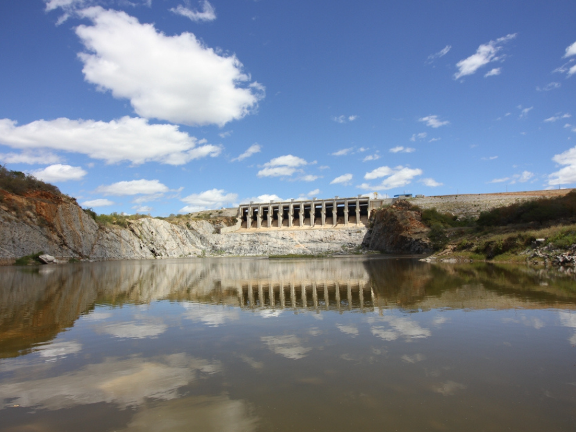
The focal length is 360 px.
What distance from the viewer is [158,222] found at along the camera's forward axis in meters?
59.7

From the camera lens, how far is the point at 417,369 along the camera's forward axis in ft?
16.0

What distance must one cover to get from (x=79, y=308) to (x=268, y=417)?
908 centimetres

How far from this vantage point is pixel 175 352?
234 inches

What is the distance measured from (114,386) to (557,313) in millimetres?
9103

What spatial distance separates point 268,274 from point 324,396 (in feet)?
58.9

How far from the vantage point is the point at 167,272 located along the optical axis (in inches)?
984

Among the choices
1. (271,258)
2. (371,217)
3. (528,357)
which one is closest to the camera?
(528,357)

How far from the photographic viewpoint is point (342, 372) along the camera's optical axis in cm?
477

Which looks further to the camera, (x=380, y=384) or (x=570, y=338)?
(x=570, y=338)

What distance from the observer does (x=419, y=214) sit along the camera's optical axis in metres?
53.7

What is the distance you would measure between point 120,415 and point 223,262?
38.0m

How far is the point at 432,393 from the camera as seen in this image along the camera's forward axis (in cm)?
414

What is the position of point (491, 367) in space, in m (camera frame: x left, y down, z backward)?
(-2.72, 2.04, -4.99)

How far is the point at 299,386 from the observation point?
14.3ft

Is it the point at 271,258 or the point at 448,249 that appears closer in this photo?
the point at 448,249

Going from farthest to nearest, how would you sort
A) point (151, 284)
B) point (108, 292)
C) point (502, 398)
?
point (151, 284) > point (108, 292) > point (502, 398)

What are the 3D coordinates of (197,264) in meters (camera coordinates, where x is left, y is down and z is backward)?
(9.29, 5.04, -36.82)

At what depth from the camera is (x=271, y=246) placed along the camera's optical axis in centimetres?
6386

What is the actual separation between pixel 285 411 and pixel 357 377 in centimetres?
128

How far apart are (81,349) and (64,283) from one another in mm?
13073

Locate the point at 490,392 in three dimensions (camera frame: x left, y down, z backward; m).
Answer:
(-2.27, 1.99, -4.18)

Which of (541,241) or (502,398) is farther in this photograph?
(541,241)
